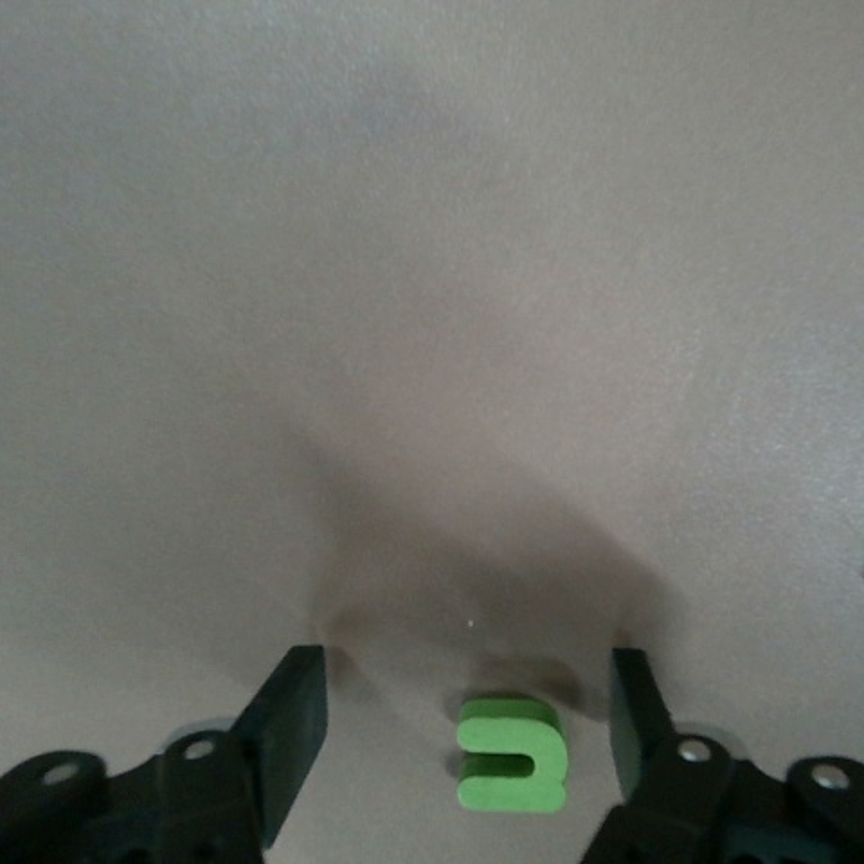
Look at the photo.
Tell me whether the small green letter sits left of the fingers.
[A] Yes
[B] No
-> B
